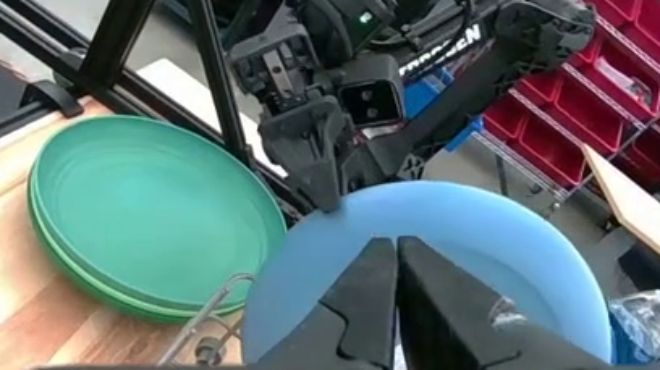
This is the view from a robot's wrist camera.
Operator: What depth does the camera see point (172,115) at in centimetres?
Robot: Approx. 68.4cm
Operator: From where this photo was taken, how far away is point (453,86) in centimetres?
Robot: Approx. 58.0cm
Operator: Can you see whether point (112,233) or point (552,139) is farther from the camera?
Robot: Point (552,139)
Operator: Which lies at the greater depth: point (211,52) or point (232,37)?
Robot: Point (232,37)
